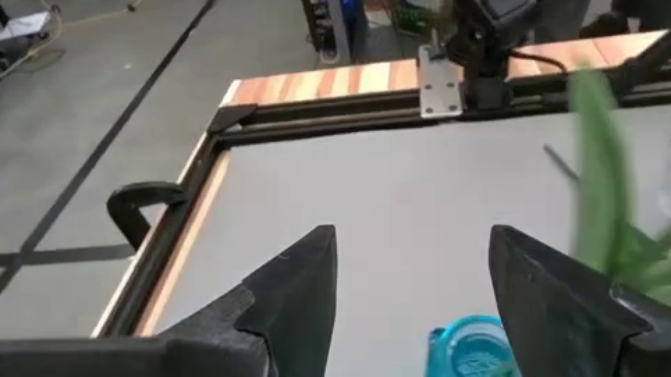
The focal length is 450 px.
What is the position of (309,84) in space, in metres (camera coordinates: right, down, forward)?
(-0.039, -0.165, 0.710)

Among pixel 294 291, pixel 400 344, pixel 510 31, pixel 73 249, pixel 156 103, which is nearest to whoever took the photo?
pixel 294 291

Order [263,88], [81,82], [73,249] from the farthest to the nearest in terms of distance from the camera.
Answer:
[81,82]
[73,249]
[263,88]

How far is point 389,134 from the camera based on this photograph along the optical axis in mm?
567

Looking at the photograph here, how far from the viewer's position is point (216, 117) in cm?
65.9

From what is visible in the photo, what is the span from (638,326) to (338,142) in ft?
1.72

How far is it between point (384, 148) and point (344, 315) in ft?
0.73

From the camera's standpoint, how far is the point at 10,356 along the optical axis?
3.8 centimetres

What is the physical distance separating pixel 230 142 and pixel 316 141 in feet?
0.40

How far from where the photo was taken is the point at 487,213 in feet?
1.46

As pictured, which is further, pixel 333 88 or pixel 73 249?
pixel 73 249

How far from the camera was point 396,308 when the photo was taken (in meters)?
0.40

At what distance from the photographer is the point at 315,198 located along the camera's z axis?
1.698 ft

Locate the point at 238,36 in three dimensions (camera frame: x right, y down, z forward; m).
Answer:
(-0.639, -1.011, 3.015)

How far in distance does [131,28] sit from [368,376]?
3804mm

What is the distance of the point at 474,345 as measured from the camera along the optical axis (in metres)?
0.23

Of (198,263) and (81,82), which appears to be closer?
(198,263)

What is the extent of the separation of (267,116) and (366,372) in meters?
0.40

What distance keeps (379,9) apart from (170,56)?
1544mm

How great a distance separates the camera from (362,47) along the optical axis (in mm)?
2086

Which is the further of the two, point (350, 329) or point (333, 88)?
point (333, 88)

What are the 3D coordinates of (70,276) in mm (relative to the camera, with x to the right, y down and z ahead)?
(-973, 322, 1748)

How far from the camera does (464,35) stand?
1.635 ft
